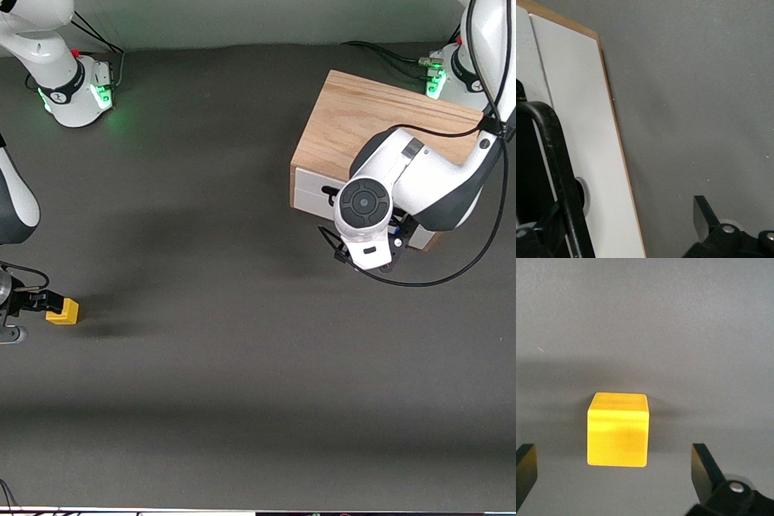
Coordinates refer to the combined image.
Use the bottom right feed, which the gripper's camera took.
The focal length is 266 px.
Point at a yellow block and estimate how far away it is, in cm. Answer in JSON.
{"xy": [619, 430], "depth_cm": 21.2}
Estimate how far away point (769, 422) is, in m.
0.266
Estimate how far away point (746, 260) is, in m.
0.240
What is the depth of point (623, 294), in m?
0.245
